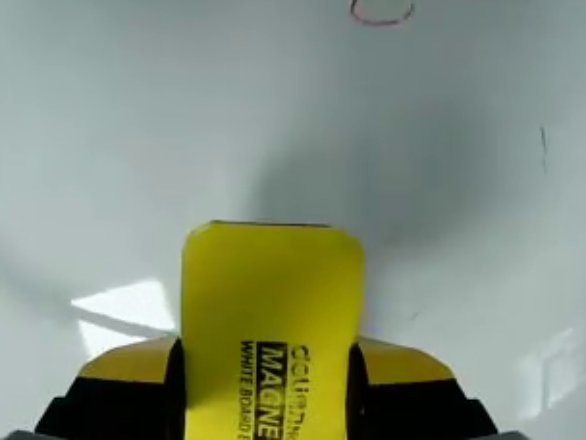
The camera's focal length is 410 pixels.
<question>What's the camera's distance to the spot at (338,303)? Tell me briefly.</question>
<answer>Somewhere near 9.9 cm.</answer>
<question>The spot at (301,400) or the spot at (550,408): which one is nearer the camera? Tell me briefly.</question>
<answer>Going with the spot at (301,400).</answer>
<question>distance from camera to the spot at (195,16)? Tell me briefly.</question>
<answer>Depth: 16.7 cm.</answer>
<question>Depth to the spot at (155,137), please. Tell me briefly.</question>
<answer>About 17.0 cm.</answer>
